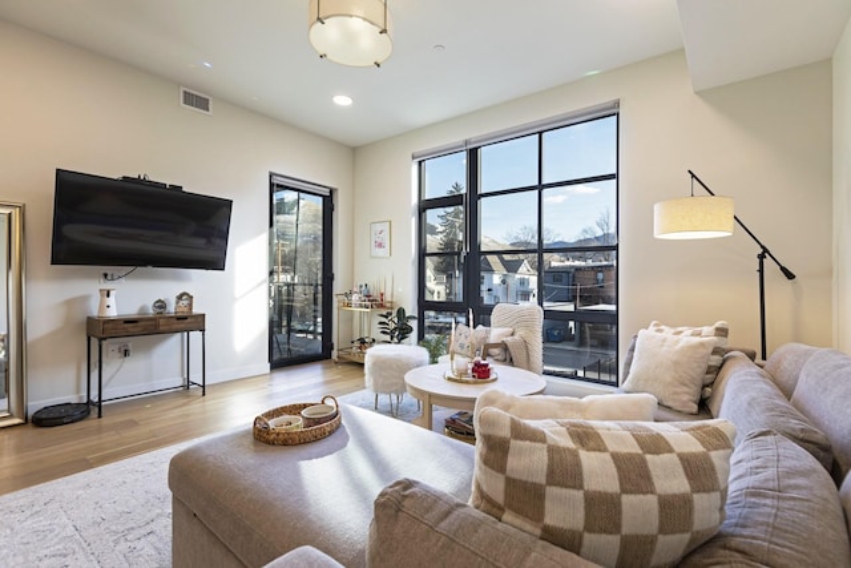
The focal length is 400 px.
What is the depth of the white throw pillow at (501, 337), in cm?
349.5
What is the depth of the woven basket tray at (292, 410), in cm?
149.3
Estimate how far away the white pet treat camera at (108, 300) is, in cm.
335.2
